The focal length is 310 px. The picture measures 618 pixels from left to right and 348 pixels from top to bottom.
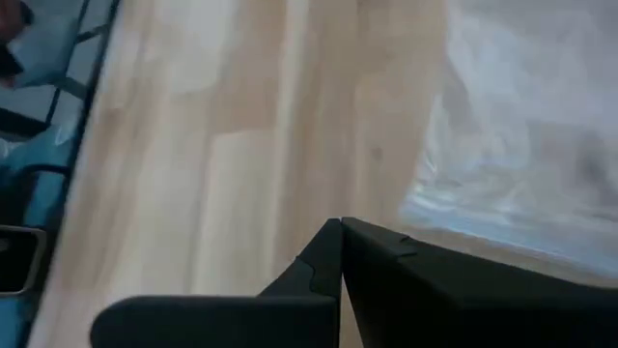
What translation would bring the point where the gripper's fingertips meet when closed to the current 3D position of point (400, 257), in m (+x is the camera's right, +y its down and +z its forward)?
(0.008, -0.002, -0.044)

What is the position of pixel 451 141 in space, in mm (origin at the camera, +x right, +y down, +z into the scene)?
(60, -14, 132)

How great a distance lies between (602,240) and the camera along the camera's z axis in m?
0.102

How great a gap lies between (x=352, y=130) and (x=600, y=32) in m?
0.102

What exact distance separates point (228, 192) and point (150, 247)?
6.5cm

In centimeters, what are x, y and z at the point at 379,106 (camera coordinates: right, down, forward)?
(3.4, -3.3, 15.1)

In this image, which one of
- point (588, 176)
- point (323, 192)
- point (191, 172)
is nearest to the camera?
point (588, 176)

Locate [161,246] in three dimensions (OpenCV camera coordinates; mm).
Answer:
(-91, 43, 190)

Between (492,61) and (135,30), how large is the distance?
29.2 centimetres

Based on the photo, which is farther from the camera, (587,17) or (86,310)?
(86,310)

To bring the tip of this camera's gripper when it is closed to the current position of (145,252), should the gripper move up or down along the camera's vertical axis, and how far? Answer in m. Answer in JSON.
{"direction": "down", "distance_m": 0.029}

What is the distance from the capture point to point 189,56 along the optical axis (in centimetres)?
23.3

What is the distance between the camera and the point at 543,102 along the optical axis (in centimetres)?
12.1

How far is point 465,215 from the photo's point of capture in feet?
0.399

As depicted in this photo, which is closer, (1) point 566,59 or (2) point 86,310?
(1) point 566,59

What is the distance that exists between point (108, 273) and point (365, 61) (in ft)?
0.679

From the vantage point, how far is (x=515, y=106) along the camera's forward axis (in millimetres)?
125

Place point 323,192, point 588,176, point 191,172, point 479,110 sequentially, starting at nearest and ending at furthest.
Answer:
point 588,176 < point 479,110 < point 323,192 < point 191,172

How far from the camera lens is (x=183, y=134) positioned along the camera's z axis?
8.26 inches

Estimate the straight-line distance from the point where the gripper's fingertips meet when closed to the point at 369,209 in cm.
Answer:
3.4

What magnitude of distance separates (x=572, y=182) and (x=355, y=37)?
120mm

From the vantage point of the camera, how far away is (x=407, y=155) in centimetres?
13.9

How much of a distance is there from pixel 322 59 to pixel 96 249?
19.9 cm

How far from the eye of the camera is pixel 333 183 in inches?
5.94

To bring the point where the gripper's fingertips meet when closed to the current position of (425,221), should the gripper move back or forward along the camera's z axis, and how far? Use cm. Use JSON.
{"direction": "forward", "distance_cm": 1.8}

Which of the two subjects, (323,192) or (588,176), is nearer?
(588,176)

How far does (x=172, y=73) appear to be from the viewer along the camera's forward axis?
0.776 ft
